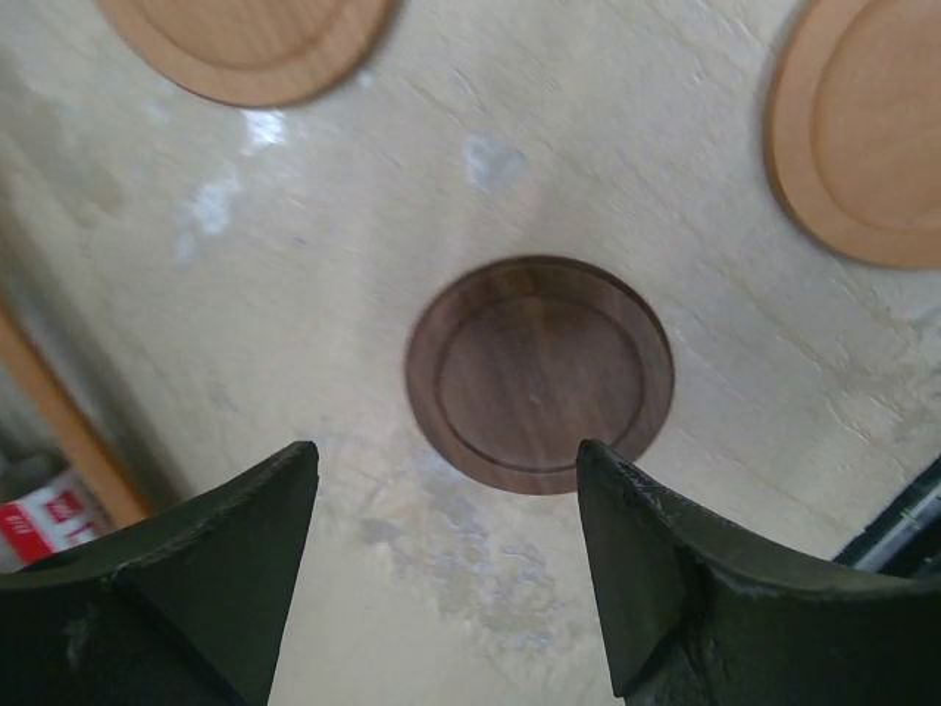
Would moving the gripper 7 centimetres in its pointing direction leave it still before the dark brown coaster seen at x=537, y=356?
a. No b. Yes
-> a
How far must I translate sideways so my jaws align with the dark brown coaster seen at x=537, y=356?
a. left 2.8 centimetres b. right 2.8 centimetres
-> b
